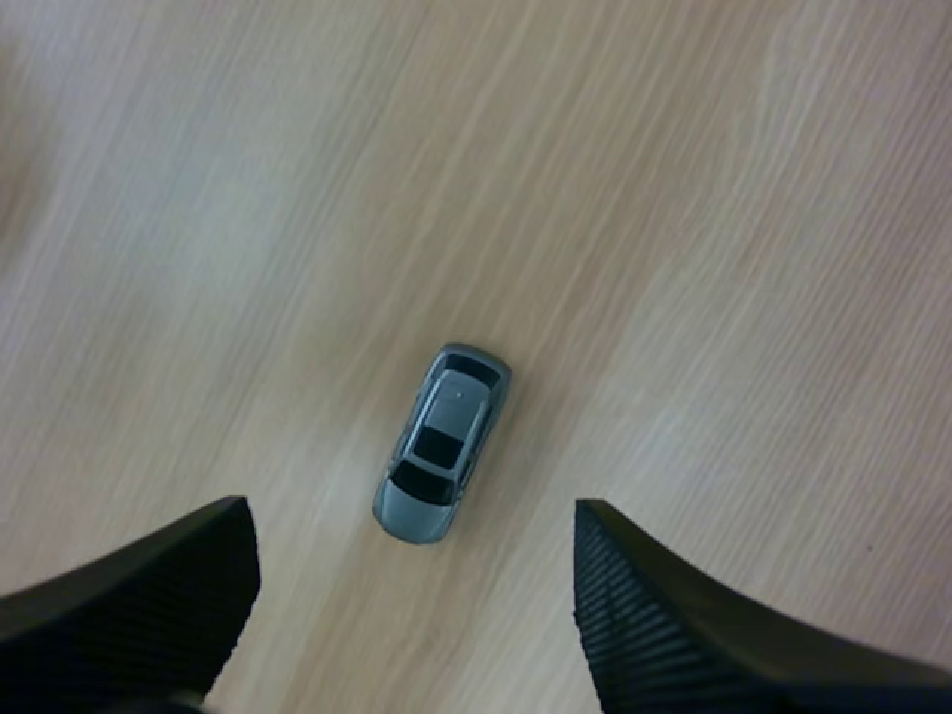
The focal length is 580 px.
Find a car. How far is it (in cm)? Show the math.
Position in the image: (454, 415)
Endpoints: (401, 538), (481, 351)
Apparent size = sqrt((481 - 401)^2 + (538 - 351)^2) = 203 px
Actual size ≈ 6.8 cm
Distance = focal length * actual size / apparent size = 580 * 6.8 / 203 = 19.4 cm
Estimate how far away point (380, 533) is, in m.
0.20
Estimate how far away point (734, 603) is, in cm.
7.3
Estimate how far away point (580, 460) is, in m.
0.20
